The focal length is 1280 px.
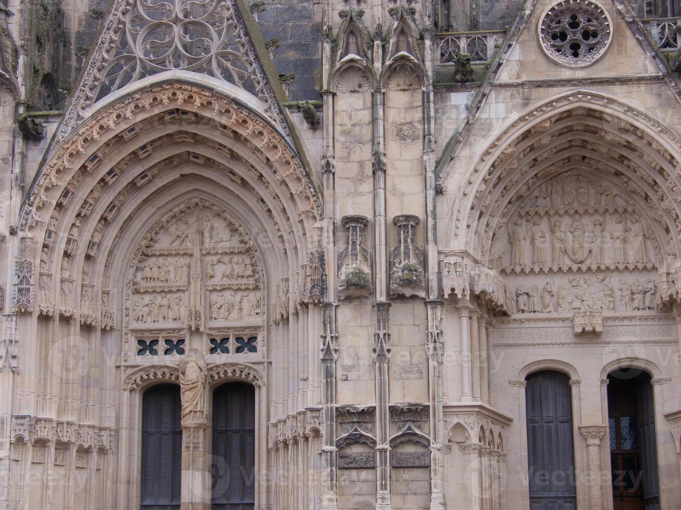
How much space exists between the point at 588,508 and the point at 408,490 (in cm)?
339

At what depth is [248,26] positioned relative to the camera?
21.0 m

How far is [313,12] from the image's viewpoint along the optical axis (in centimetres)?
2214

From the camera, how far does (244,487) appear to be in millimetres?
21406

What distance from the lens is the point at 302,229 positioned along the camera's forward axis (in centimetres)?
2050

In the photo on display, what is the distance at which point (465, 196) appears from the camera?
19938 millimetres

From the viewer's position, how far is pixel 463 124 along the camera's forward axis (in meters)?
20.1

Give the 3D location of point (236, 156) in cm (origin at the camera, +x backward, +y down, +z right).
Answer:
(-2138, -165, -174)

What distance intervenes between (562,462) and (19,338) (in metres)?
8.96

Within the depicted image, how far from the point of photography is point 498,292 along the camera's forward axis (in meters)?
20.5

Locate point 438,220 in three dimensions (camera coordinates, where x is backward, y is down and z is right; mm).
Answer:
(-19859, -537, 1517)

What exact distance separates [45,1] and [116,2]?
153 cm

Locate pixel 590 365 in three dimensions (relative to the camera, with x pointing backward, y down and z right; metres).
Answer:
(-20.86, 1.80, 4.06)

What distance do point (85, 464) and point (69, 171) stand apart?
4804 millimetres

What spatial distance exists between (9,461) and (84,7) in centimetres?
823

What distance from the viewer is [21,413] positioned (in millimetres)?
19969

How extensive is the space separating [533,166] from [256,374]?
18.8ft

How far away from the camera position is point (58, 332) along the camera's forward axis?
2075 centimetres
